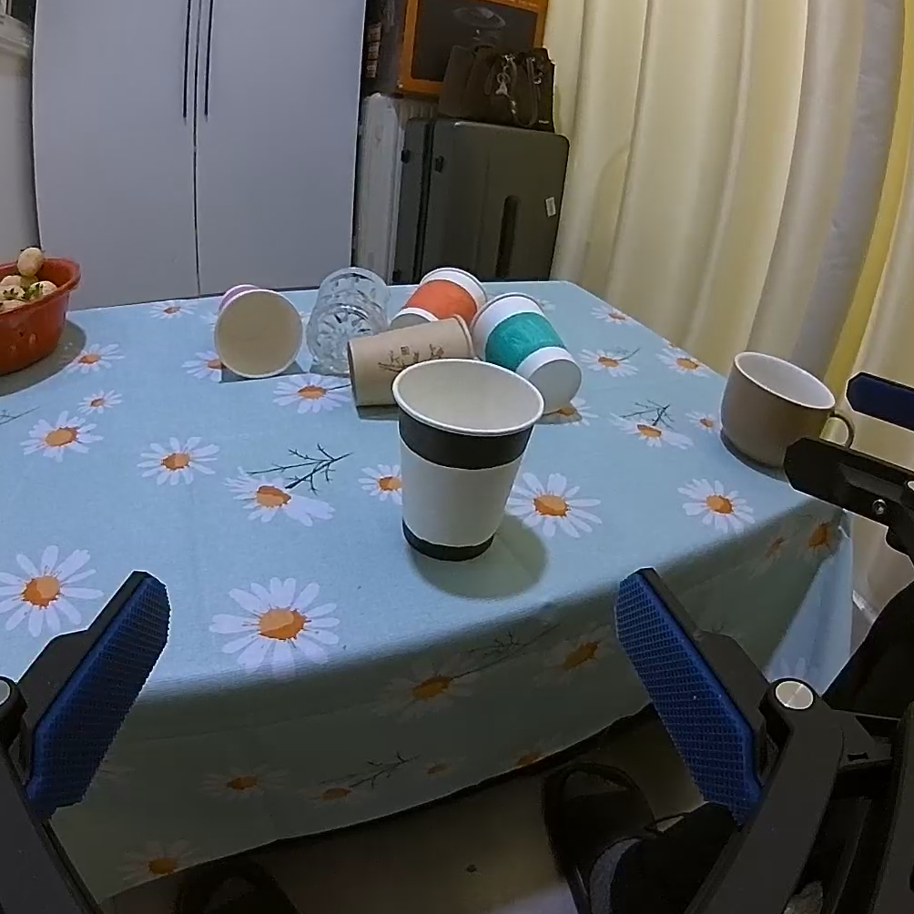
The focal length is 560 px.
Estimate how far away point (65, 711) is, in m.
0.064
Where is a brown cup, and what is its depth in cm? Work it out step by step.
Pixel: (375, 360)
Endpoints: (351, 376), (471, 349)
Apparent span = √((471 - 351)² + (376 - 349)²) = 123 px
True span ≈ 9.0 cm
Depth = focal length × true span / apparent span = 560 × 9.0 / 123 = 41.0 cm
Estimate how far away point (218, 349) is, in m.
0.445
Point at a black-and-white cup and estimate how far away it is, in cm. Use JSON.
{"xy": [451, 483], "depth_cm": 26.8}
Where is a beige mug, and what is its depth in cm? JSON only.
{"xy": [775, 405], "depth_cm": 36.6}
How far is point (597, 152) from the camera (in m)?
1.255
